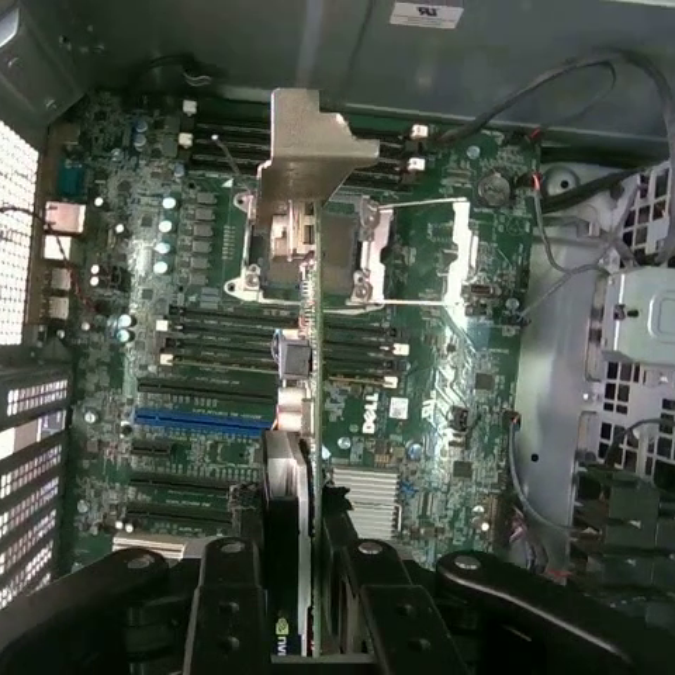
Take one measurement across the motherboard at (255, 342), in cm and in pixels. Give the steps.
Physical size ≈ 29.7 cm
Edges: (55, 327), (516, 362)
Apparent size = sqrt((516 - 55)^2 + (362 - 327)^2) = 462 px
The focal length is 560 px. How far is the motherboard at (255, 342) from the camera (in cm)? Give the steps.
Depth = focal length * physical size / apparent size = 560 * 29.7 / 462 = 36.0 cm
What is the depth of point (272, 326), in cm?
35.6
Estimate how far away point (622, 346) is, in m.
0.277
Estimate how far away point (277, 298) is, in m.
0.356
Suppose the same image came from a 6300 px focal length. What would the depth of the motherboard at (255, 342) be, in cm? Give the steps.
Depth = focal length * physical size / apparent size = 6300 * 29.7 / 462 = 405.0 cm
